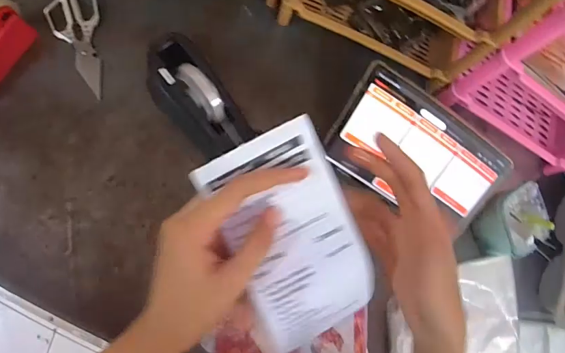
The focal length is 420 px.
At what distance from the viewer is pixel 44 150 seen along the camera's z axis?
0.537 metres

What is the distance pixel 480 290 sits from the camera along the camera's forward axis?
60.1 centimetres

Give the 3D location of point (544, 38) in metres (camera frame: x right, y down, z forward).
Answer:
(0.334, -0.166, 0.422)

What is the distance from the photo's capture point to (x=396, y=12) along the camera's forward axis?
0.645 m

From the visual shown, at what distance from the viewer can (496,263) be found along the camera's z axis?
24.57 inches

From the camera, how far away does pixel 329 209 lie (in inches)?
10.65

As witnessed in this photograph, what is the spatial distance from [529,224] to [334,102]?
378 millimetres

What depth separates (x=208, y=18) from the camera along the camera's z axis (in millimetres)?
637

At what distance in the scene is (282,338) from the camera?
259 mm

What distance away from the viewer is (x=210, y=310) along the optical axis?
243 millimetres

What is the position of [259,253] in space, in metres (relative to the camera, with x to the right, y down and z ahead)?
(-0.013, 0.046, 0.252)

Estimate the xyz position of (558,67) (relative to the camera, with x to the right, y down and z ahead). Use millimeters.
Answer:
(417, -157, 502)

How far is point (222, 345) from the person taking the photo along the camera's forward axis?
0.410 m
